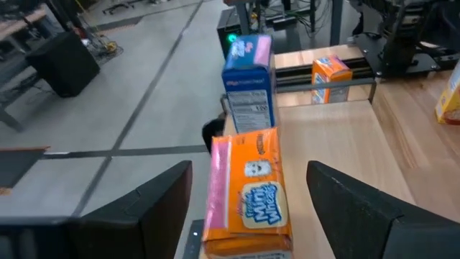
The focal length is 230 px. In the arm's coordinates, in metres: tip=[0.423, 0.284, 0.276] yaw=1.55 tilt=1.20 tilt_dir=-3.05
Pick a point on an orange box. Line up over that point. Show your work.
Orange box: pixel (246, 233)
Where the gripper would land: (257, 184)
Offset right in the image ≈ -0.007 m
Offset up in the image ≈ -0.022 m
Image right, in the arm's axes = (cos(yaw), sin(yaw)) = (cos(1.55), sin(1.55)) = (0.021, 1.000)
Image up, in the arm's axes = (-sin(yaw), cos(yaw)) = (-1.000, 0.021)
Move = offset right · image right + offset up · image up = -0.007 · (0.021, 1.000) + (-0.022) · (-1.000, 0.021) = (0.022, -0.007) m
Target = tip + move = (0.423, 0.284) + (0.022, -0.007) = (0.445, 0.277) m
Length of the move = √(0.022² + (-0.007)²) = 0.023 m
Lined up already (within 0.02 m)? 0.023 ≥ 0.02, so no
